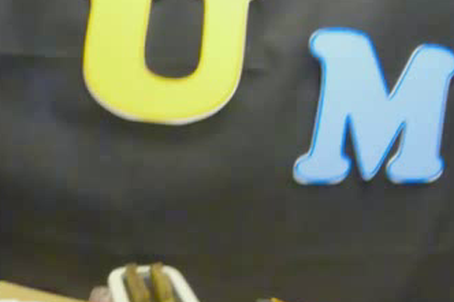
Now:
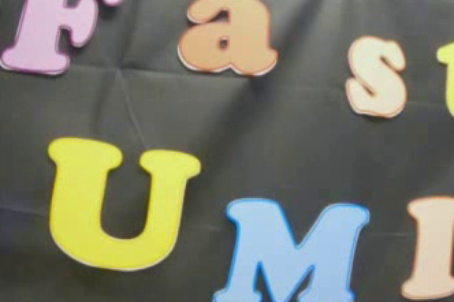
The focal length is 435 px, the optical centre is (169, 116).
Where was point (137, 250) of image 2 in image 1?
[191, 94]
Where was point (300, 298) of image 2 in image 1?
[389, 167]
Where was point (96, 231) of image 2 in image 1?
[140, 72]
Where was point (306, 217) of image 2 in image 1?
[396, 59]
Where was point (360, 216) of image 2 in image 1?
[450, 63]
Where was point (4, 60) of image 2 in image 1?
out of view
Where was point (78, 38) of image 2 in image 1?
out of view
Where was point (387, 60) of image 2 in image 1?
out of view
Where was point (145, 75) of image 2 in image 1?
out of view
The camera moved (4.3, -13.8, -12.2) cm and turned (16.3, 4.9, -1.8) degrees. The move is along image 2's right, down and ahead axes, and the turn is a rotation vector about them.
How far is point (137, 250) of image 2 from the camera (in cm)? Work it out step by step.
Same point in image 1: (191, 94)
Lens distortion: too large to triangulate
Depth by eye ≈ 87.4 cm
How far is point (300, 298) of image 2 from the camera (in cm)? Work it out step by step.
Same point in image 1: (389, 167)
Lens distortion: too large to triangulate
Depth by eye ≈ 84.0 cm
